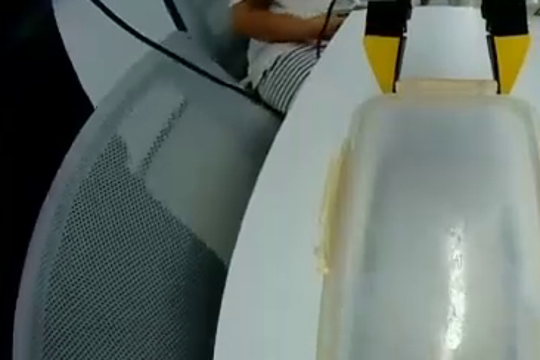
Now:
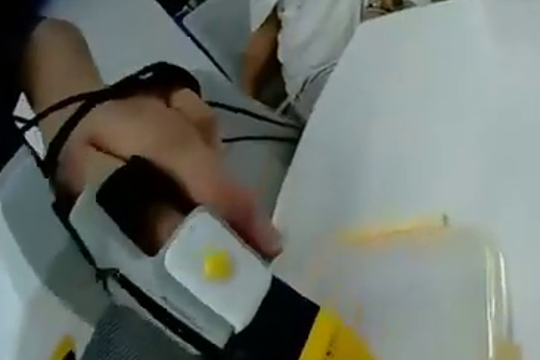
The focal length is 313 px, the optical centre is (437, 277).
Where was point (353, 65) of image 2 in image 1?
[341, 59]
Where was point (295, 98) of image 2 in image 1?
[259, 80]
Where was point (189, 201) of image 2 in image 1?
moved
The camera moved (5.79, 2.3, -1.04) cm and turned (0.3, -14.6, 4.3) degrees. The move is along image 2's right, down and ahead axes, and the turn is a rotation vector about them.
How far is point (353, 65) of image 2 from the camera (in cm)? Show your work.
Match in image 1: (341, 59)
Lens distortion: too large to triangulate
Estimated depth ≈ 35.8 cm
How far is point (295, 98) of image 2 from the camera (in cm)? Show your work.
Match in image 1: (259, 80)
Lens distortion: too large to triangulate
Estimated depth ≈ 63.4 cm
